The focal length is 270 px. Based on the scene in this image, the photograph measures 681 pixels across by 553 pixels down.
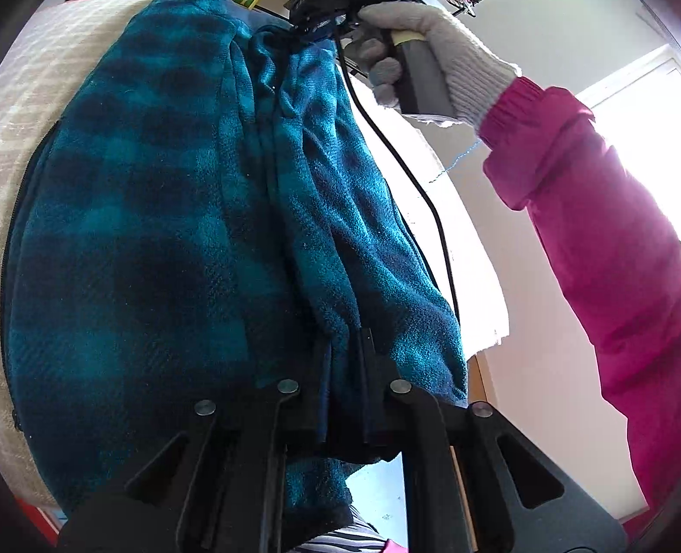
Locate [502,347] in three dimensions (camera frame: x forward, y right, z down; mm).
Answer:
(1006, 725, 325)

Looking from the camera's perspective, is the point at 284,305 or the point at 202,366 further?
the point at 284,305

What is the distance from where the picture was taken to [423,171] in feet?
1.701

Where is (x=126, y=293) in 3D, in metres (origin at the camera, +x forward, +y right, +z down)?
(0.083, -0.088, 0.008)

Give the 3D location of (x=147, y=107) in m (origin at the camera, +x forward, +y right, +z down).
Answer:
(0.112, -0.125, -0.108)

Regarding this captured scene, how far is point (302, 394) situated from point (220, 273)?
0.232 feet

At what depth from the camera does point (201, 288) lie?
4.31 inches

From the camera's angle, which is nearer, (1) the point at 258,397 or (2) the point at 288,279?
(1) the point at 258,397

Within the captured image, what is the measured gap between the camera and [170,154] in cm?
11.7

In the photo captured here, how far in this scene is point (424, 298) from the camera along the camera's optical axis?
0.183 metres

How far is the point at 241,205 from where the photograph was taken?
14.1cm

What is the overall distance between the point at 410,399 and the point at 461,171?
52.42 inches

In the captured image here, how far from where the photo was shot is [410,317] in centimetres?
15.9

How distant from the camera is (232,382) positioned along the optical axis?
0.102 meters

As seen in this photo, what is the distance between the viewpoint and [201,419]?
6.2 centimetres

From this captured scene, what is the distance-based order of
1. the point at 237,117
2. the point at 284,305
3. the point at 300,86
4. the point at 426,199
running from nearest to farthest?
1. the point at 284,305
2. the point at 237,117
3. the point at 300,86
4. the point at 426,199

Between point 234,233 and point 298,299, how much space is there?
4.9 cm

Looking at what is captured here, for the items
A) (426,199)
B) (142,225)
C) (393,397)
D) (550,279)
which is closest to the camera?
(393,397)

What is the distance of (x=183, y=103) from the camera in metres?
0.130

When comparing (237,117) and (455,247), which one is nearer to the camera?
(237,117)

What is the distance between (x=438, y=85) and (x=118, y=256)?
22.0 cm

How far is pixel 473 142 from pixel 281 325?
1.359 metres

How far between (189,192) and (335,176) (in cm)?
10.9
